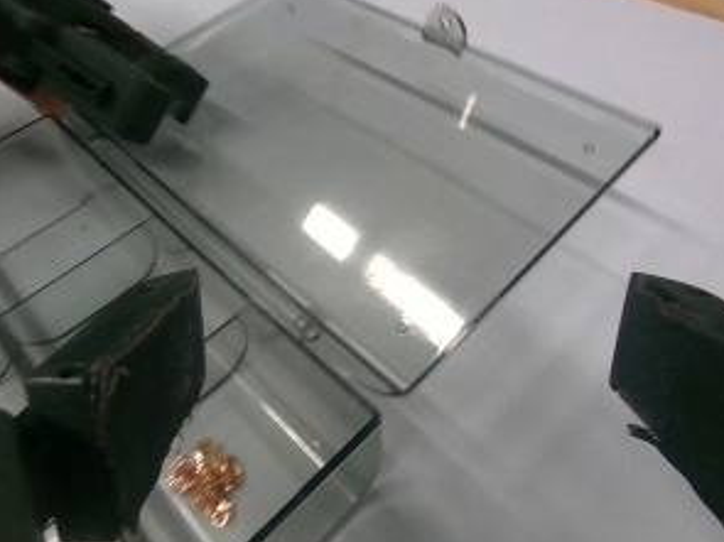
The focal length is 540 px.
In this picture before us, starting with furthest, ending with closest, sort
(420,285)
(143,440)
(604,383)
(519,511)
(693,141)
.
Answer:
(693,141) > (420,285) > (604,383) > (519,511) > (143,440)

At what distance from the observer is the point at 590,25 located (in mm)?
303

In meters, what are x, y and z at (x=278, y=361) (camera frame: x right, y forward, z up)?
(-0.028, 0.182, -0.031)

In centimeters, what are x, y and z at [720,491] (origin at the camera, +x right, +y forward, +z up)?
(4.8, 7.1, -3.0)

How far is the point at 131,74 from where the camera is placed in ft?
0.58

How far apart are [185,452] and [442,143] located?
17.1 centimetres

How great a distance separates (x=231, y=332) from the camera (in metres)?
0.19

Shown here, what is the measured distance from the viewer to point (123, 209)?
9.23 inches

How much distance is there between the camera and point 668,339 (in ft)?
0.26

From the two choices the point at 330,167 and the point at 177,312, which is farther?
the point at 330,167

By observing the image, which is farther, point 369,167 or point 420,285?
point 369,167

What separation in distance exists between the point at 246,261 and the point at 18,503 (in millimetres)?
165

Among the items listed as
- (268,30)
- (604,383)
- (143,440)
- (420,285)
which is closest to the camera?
(143,440)

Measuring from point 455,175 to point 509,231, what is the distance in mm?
39

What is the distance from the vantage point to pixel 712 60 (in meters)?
0.28

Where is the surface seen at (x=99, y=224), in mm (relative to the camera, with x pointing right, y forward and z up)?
(-114, 229, 20)

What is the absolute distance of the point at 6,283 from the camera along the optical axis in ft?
0.69

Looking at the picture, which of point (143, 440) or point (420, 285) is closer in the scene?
point (143, 440)

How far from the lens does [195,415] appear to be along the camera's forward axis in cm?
17.2

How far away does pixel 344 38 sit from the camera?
1.024 ft

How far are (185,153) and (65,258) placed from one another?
7.5 centimetres

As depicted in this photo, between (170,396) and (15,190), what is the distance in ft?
0.73

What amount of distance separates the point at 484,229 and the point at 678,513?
0.377ft
